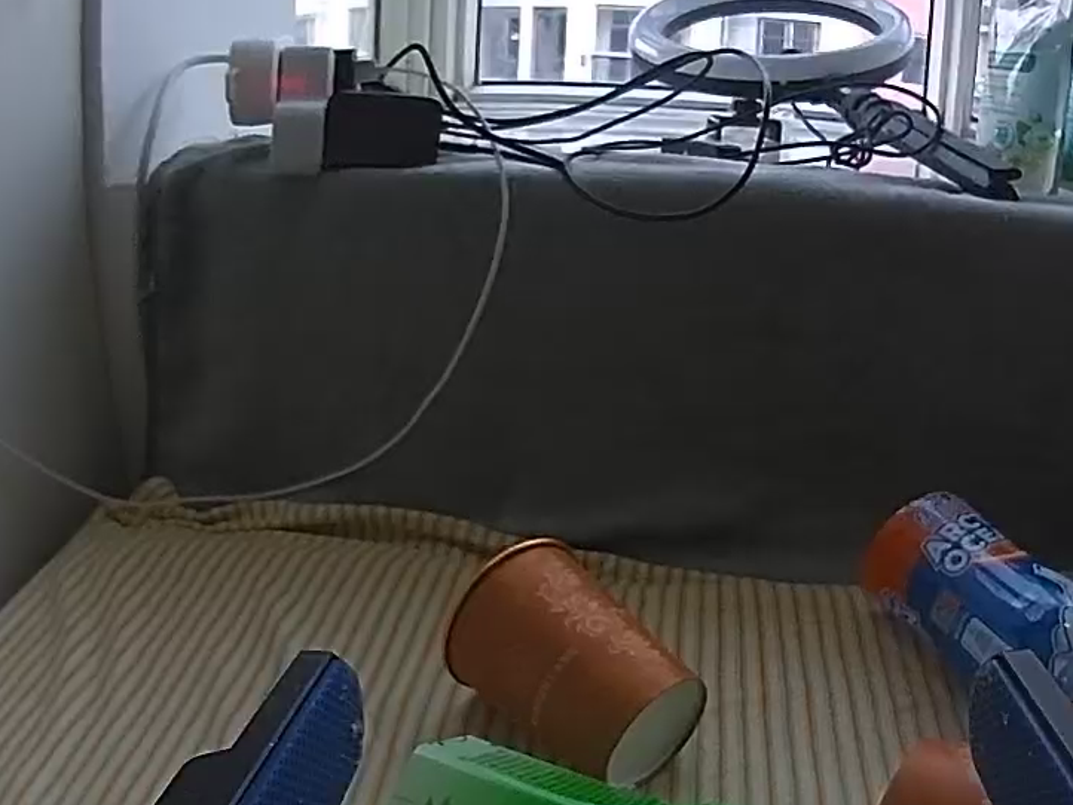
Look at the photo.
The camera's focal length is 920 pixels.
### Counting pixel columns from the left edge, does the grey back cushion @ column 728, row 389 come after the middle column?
yes

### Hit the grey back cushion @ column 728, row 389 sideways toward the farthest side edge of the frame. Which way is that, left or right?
left

